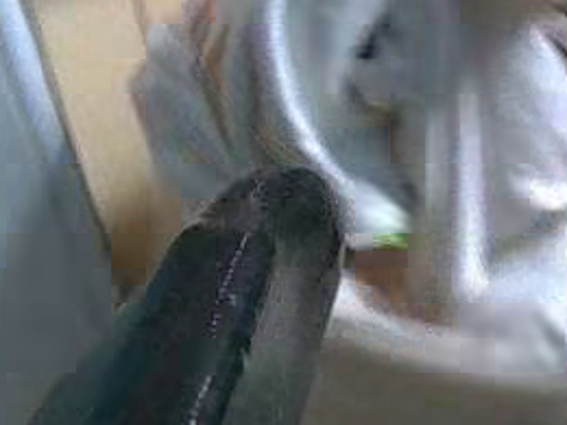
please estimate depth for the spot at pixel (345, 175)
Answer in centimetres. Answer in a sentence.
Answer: The depth of the spot at pixel (345, 175) is 29.4 cm.
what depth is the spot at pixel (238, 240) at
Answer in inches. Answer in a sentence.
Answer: Along the camera's viewing axis, the spot at pixel (238, 240) is 3.2 in out.
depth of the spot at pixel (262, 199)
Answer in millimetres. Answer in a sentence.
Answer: Along the camera's viewing axis, the spot at pixel (262, 199) is 88 mm out.
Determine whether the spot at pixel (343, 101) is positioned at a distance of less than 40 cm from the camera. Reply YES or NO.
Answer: YES
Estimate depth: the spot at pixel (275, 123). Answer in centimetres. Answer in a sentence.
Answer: The spot at pixel (275, 123) appears at a camera distance of 28.7 cm.
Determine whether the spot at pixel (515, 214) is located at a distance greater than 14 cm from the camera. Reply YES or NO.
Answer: YES
